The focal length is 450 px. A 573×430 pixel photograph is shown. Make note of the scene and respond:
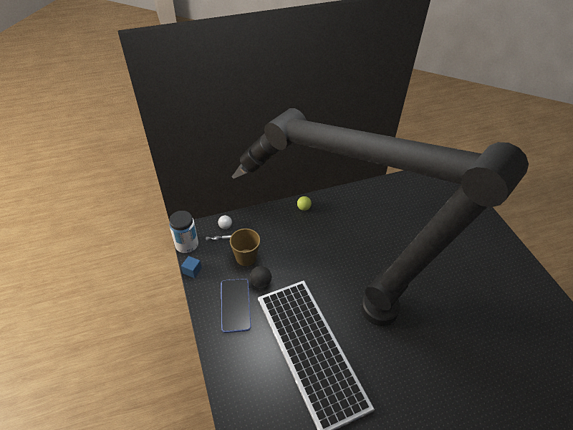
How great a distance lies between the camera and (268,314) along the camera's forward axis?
1.122 metres

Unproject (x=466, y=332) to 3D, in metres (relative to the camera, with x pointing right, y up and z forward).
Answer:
(0.444, -0.290, 1.117)

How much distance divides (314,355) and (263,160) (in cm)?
48.7

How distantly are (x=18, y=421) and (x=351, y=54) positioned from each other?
1.694m

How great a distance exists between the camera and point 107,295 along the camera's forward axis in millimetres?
1898

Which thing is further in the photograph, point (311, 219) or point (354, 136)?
point (311, 219)

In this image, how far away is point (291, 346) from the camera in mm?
1066

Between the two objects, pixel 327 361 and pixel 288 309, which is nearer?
pixel 327 361

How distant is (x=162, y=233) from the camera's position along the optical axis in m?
2.118

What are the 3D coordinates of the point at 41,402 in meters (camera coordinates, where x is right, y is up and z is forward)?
(-0.871, -0.665, 1.610)

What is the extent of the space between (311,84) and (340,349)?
908mm

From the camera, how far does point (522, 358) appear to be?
107.6 centimetres

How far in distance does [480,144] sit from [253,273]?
194.0 cm

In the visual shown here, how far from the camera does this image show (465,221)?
0.767 meters

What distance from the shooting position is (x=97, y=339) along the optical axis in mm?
1770

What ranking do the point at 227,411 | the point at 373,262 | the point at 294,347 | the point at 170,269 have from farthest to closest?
the point at 170,269
the point at 373,262
the point at 294,347
the point at 227,411

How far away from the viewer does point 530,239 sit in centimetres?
213.9
